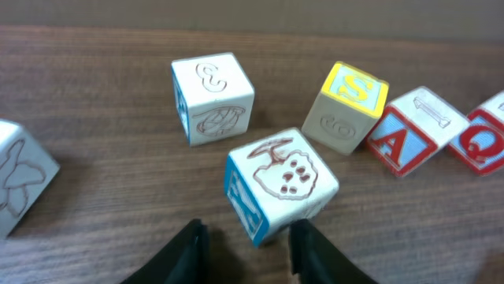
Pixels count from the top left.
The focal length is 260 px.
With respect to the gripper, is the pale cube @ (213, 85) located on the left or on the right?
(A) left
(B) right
(A) left
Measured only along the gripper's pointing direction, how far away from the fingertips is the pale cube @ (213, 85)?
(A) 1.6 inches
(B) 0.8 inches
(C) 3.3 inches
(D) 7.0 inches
(A) 1.6 inches
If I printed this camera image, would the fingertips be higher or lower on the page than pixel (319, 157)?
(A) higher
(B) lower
(B) lower
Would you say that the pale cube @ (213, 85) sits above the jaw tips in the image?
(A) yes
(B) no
(A) yes
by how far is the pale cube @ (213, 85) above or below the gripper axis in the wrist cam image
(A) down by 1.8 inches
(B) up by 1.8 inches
(B) up by 1.8 inches
